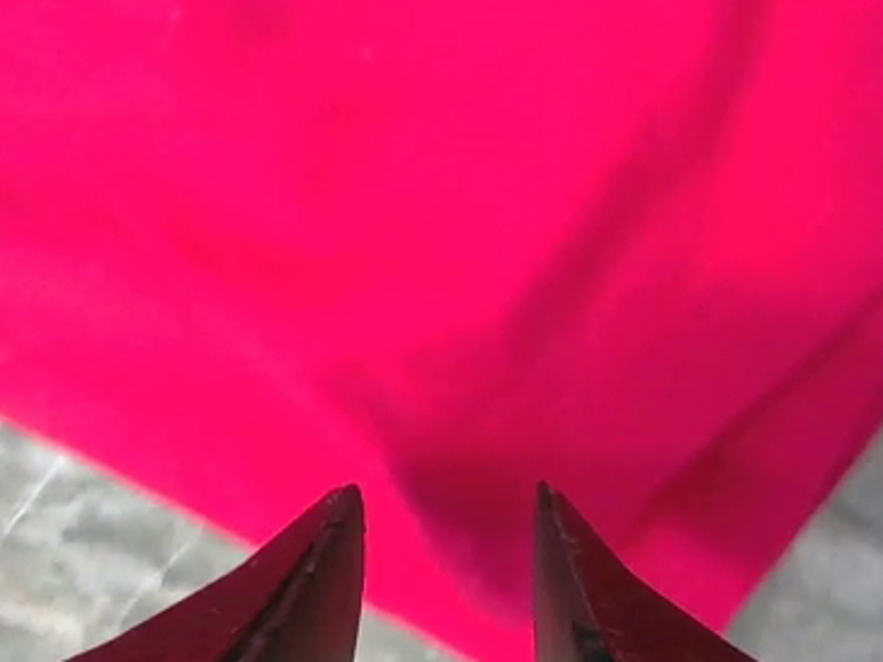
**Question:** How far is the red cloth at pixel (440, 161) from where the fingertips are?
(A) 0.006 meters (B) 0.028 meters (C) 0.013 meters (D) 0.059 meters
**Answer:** D

